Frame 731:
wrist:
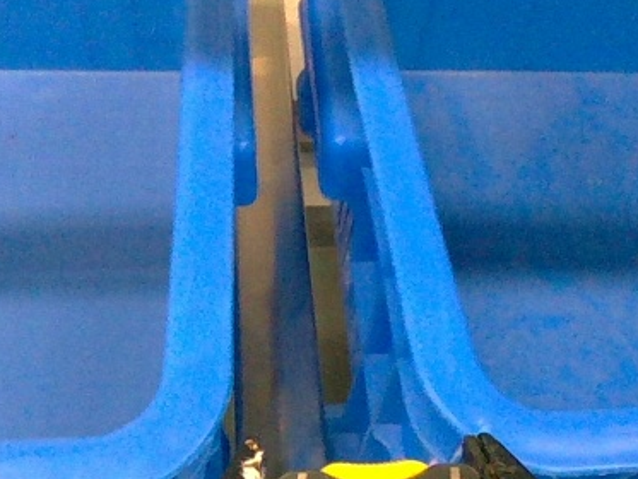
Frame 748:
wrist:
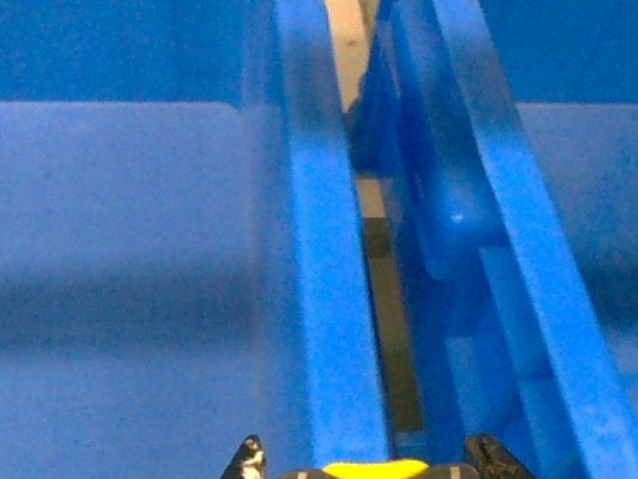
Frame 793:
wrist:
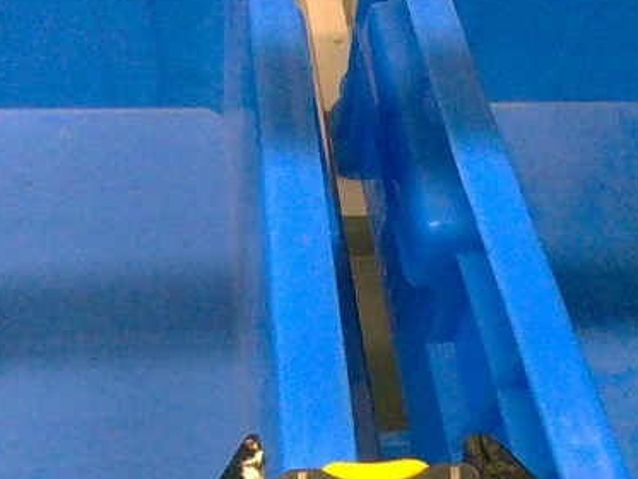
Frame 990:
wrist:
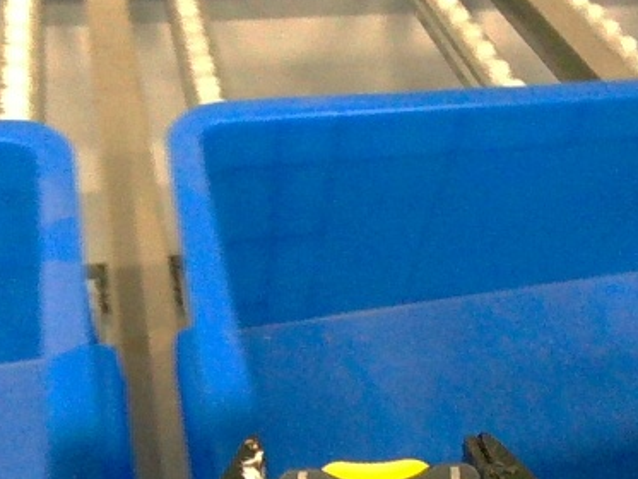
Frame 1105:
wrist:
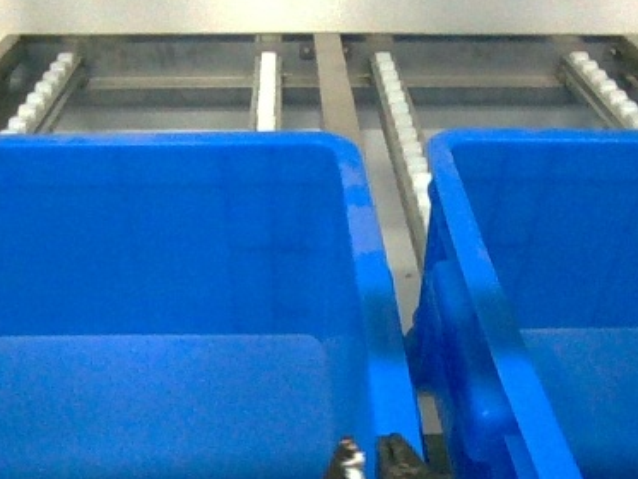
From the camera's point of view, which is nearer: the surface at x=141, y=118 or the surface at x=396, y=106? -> The surface at x=396, y=106
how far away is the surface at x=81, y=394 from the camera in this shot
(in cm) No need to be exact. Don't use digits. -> Forty-seven centimetres
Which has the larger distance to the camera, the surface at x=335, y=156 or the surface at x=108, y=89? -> The surface at x=108, y=89
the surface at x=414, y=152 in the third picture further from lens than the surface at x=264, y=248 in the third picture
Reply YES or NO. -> YES
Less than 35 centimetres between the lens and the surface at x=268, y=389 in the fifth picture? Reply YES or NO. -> NO
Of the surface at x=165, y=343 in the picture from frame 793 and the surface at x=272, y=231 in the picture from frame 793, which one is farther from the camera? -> The surface at x=165, y=343 in the picture from frame 793
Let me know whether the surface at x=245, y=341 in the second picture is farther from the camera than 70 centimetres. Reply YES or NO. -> NO
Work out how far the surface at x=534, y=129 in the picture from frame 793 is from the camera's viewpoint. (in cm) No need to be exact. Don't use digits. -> Forty-three centimetres
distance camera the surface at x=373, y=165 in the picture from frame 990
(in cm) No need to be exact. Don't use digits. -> Thirty-five centimetres
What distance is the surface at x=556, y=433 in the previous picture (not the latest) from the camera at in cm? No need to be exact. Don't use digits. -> Forty centimetres
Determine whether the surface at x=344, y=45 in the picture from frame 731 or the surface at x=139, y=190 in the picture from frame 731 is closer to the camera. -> The surface at x=344, y=45 in the picture from frame 731
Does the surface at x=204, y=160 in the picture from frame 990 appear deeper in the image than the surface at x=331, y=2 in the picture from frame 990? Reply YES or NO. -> NO
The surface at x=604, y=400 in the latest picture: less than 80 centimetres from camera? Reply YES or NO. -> YES
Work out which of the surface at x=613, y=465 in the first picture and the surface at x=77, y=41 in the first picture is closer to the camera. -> The surface at x=613, y=465 in the first picture
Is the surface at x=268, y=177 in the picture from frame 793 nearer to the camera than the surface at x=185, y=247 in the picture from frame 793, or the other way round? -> The surface at x=268, y=177 in the picture from frame 793
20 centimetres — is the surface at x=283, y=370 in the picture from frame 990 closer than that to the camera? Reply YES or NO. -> NO
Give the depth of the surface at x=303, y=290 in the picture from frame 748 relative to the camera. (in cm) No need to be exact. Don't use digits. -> Sixteen centimetres
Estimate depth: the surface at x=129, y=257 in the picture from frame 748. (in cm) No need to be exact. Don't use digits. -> Thirty-five centimetres
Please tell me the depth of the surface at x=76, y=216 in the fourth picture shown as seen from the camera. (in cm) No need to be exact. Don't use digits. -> Twenty-six centimetres
